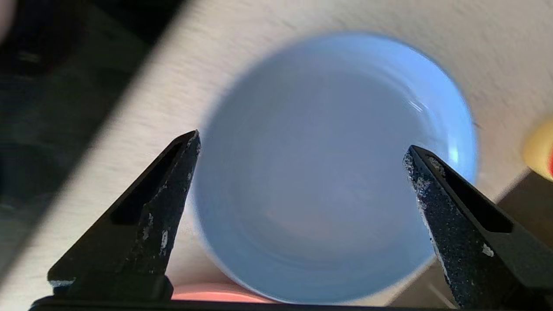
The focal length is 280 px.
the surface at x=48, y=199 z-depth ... 201mm
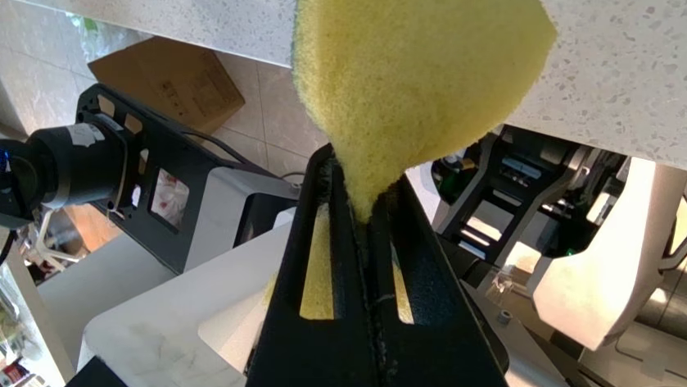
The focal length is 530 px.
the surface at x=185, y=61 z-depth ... 1572mm
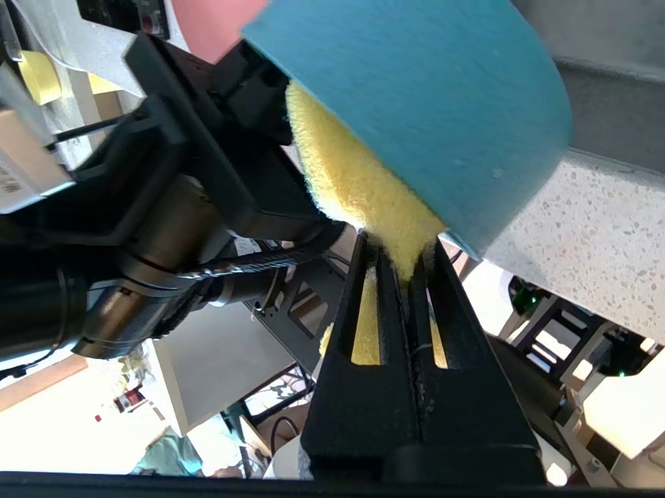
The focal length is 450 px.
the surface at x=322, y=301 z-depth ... 566mm
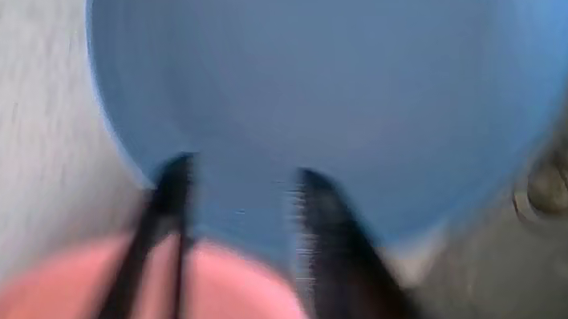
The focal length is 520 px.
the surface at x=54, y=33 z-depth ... 221mm
